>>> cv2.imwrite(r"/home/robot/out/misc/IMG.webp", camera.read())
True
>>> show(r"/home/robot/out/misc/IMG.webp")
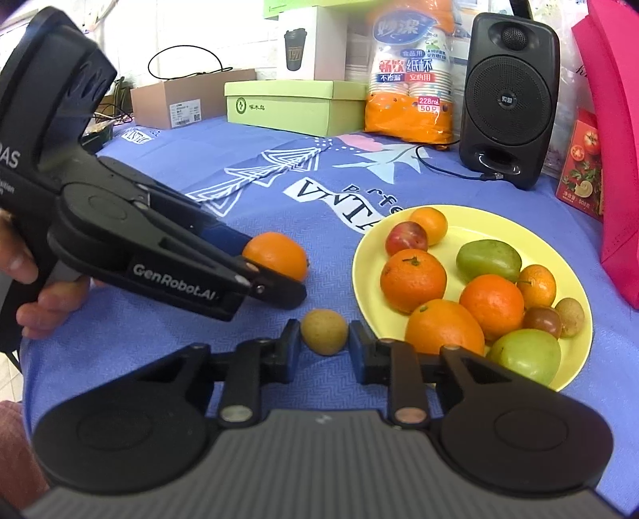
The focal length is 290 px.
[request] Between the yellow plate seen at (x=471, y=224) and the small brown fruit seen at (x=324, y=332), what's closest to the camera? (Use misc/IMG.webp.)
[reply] the small brown fruit
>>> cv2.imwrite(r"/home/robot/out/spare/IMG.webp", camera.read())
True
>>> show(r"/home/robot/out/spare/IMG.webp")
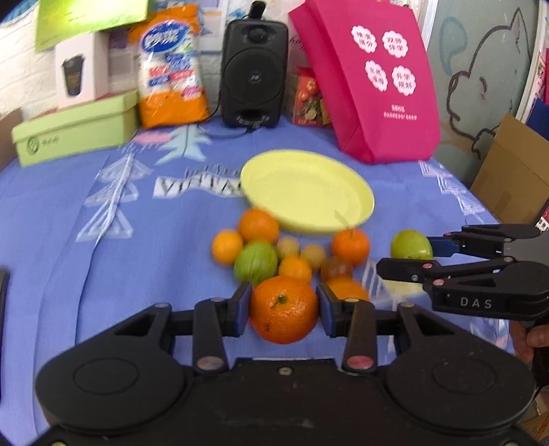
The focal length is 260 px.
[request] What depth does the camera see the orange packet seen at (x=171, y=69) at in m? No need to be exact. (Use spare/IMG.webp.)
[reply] 0.43 meters
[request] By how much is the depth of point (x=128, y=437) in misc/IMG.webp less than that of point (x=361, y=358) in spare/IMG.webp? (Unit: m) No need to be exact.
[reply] 0.02 meters
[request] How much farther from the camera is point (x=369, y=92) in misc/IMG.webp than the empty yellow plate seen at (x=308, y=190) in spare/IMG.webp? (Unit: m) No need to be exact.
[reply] 0.07 meters
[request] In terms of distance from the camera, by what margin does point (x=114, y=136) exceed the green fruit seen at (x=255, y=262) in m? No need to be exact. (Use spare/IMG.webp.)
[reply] 0.17 meters
